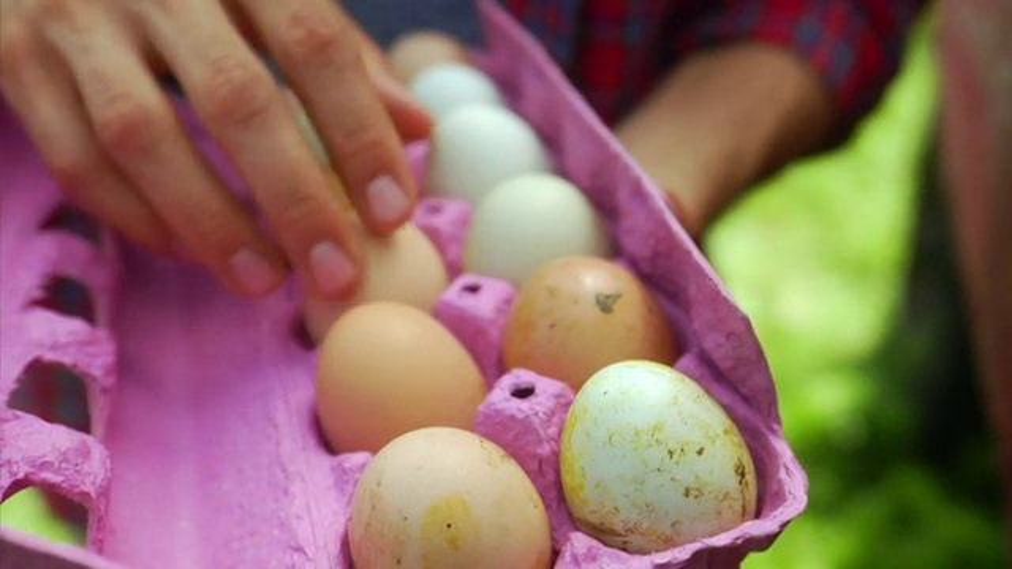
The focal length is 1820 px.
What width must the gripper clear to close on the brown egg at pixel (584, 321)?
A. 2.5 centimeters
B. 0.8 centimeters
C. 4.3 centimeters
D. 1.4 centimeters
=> C. 4.3 centimeters
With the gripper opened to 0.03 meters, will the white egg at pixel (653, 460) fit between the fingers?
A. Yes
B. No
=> B. No
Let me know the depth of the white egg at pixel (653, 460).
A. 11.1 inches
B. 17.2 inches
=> B. 17.2 inches
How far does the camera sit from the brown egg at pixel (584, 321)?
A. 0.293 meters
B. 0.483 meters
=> B. 0.483 meters
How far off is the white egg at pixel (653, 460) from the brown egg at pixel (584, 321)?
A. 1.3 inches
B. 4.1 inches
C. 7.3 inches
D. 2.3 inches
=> D. 2.3 inches
